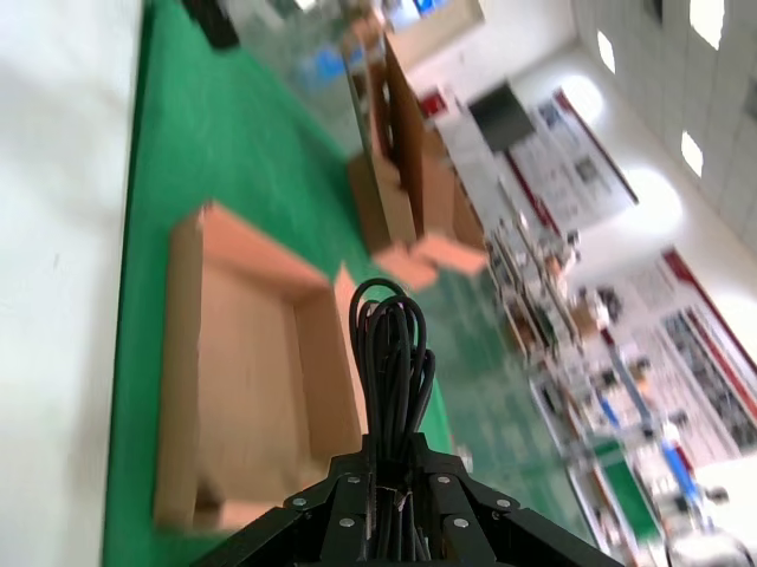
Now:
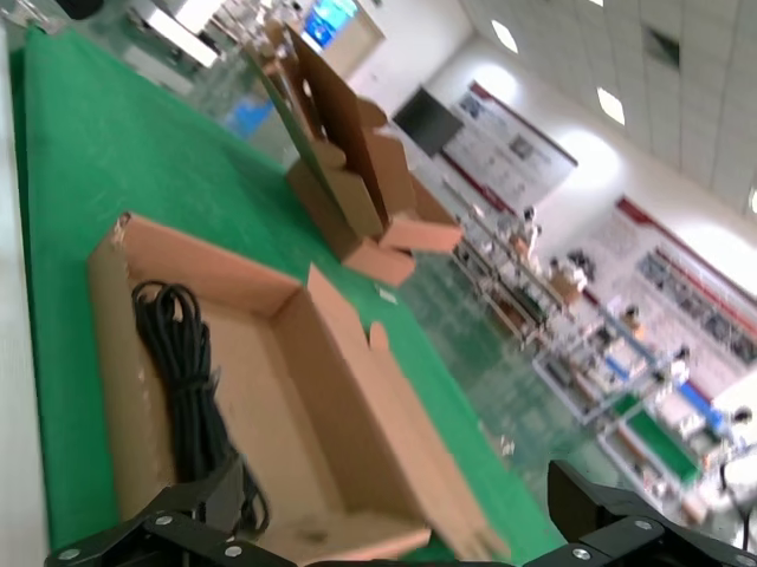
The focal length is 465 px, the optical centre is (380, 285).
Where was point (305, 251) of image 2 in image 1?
[341, 243]
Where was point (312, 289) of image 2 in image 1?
[338, 294]
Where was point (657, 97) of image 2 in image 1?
[740, 159]
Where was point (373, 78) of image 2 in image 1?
[460, 59]
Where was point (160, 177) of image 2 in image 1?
[238, 155]
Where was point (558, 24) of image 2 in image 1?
[664, 56]
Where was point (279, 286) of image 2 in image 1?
[312, 279]
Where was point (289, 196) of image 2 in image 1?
[343, 183]
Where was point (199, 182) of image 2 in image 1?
[269, 162]
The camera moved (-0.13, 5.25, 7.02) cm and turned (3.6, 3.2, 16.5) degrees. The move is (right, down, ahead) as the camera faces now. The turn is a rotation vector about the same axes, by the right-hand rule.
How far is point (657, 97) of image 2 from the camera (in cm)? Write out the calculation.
Match in image 1: (740, 159)
Lens distortion: small
With the camera's turn undone = (740, 159) rotated by (-3.6, -3.2, -16.5) degrees = (651, 106)
Shift in y = 106 - 97 = 9 px, too small to triangulate
Estimated depth: about 428.1 cm
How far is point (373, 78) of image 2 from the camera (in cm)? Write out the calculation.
Match in image 1: (460, 59)
Lens distortion: small
With the camera's turn undone = (460, 59) rotated by (-3.6, -3.2, -16.5) degrees = (371, 85)
Shift in y = 85 - 78 = 7 px, too small to triangulate
Estimated depth: about 530.2 cm
